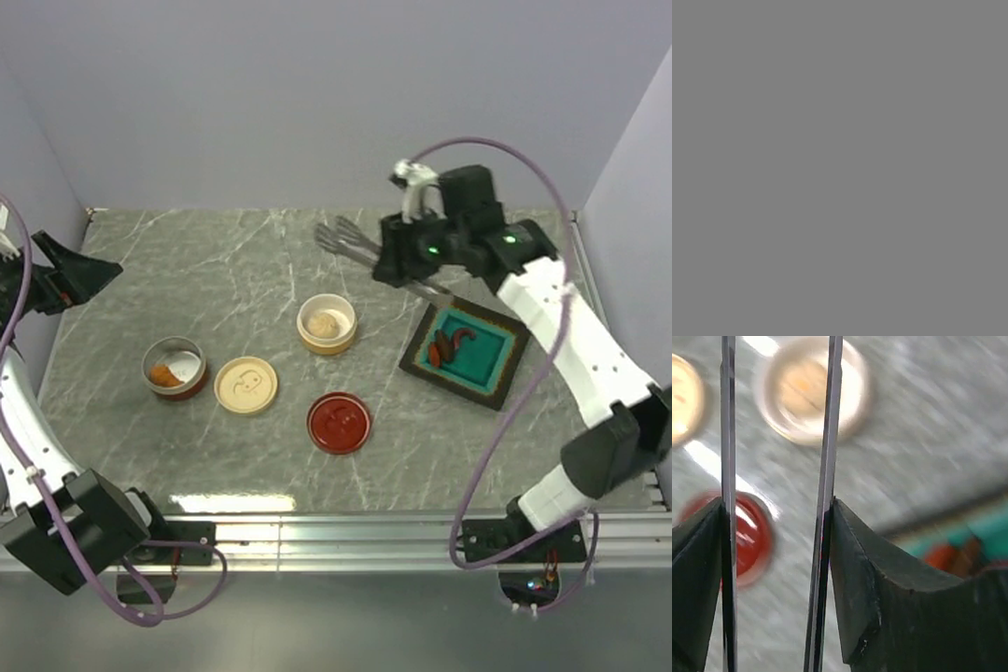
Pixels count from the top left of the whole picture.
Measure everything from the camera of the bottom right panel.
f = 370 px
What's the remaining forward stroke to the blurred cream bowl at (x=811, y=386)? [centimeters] 22.1 cm
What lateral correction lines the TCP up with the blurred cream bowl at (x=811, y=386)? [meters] right 0.026 m
